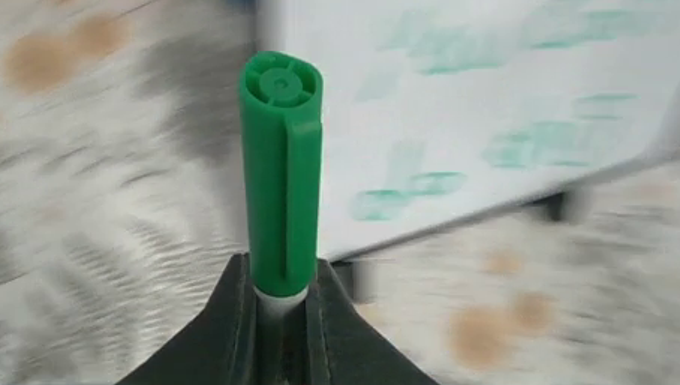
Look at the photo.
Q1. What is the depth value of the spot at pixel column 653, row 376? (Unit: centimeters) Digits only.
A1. 44.9

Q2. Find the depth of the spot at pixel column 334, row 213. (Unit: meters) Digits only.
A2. 0.346

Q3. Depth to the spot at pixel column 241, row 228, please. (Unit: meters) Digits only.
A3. 0.393

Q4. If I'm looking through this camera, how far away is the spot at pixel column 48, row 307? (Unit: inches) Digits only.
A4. 13.9

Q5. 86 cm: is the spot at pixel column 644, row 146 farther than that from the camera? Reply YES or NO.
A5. NO

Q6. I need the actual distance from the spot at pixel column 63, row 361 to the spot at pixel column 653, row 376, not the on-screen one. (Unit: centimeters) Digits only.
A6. 38.1

